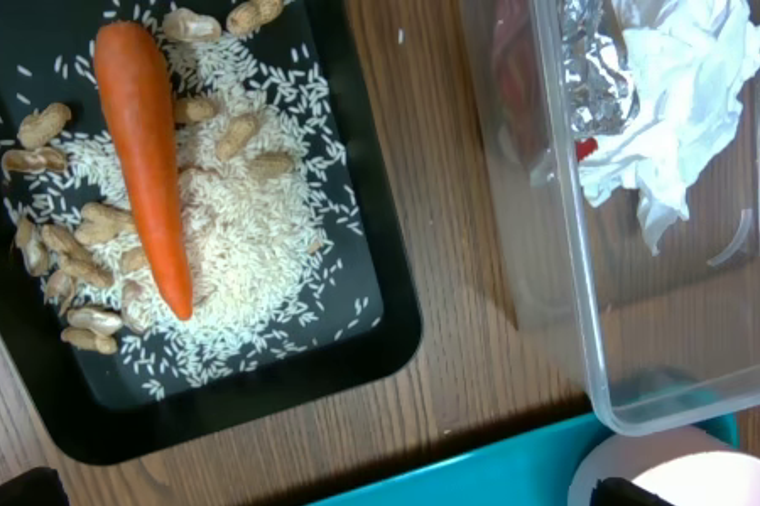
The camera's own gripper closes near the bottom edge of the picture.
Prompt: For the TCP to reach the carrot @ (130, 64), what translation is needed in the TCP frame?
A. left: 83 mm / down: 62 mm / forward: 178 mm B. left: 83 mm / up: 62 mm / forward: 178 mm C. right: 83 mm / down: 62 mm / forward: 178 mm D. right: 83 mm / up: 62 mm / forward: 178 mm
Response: B

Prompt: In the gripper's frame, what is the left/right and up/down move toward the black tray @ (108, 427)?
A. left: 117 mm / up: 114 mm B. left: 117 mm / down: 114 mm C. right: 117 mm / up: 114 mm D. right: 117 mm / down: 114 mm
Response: B

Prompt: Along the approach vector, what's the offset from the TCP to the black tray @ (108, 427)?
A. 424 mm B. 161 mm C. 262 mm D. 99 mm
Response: B

